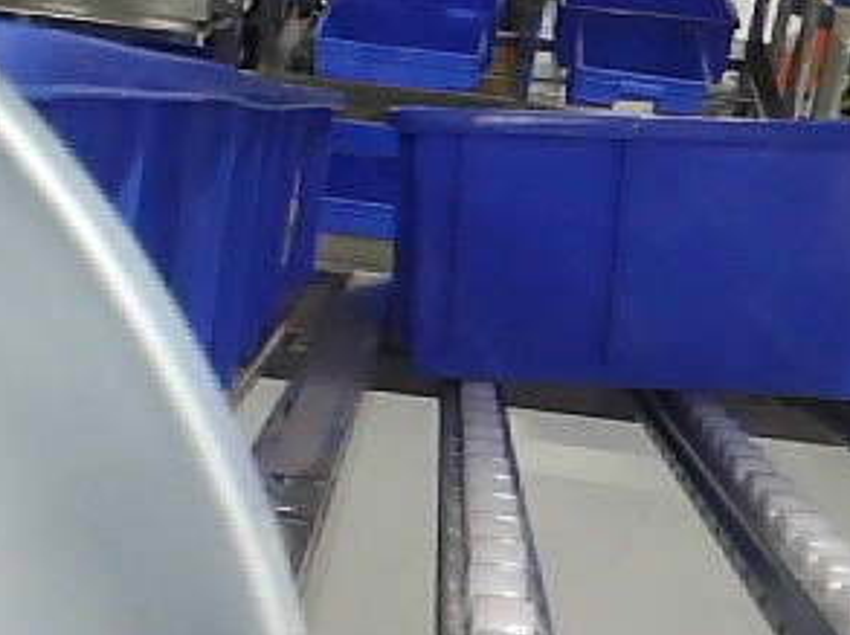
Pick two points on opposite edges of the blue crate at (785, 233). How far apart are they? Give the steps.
Actual size ≈ 16.4 cm
Edges: (778, 391), (791, 122)
Size in the image = √((791 - 778)² + (391 - 122)²) = 269 px
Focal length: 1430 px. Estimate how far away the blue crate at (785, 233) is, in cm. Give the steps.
Distance = focal length × actual size / size in the image = 1430 × 16.4 / 269 = 87.2 cm
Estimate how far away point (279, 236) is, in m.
0.903
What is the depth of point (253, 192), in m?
0.735
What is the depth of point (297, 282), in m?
1.066
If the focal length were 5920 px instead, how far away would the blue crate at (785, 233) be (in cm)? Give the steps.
Distance = focal length × actual size / size in the image = 5920 × 16.4 / 269 = 360.9 cm
